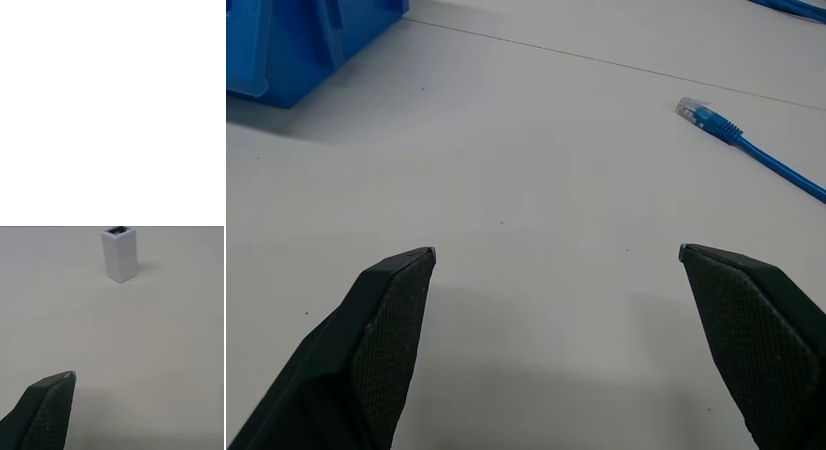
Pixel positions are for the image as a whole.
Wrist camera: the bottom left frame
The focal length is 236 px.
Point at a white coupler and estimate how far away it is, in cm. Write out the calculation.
Position in the image: (120, 254)
Endpoints: (103, 255), (137, 252)
Apparent size = √((137 - 103)² + (255 - 252)²) = 34 px
Physical size ≈ 2.4 cm
Distance = focal length × physical size / apparent size = 236 × 2.4 / 34 = 16.7 cm
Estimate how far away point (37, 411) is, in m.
0.065
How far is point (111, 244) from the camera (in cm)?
15.5
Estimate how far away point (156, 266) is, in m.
0.184
